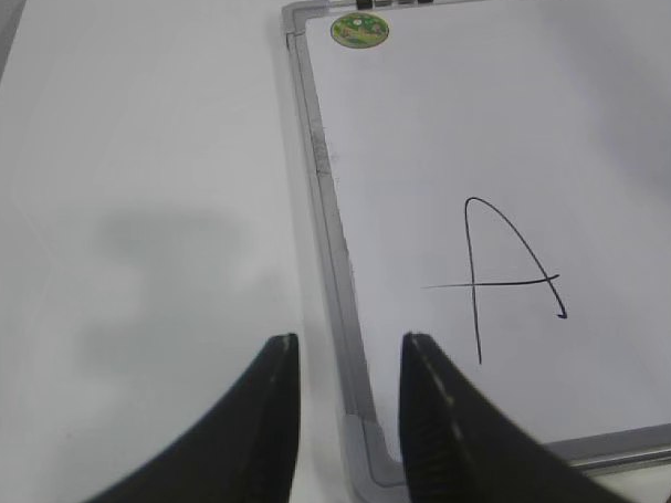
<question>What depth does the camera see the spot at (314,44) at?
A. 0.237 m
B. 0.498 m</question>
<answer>B</answer>
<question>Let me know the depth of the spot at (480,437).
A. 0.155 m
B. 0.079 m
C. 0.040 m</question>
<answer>B</answer>
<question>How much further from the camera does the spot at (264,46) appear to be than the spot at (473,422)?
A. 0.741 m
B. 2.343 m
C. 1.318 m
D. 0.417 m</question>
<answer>D</answer>
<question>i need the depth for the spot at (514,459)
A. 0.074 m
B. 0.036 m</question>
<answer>A</answer>
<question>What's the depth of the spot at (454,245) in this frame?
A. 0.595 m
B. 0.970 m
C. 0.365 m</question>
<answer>C</answer>
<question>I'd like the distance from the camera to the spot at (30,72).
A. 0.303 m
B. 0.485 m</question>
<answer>B</answer>
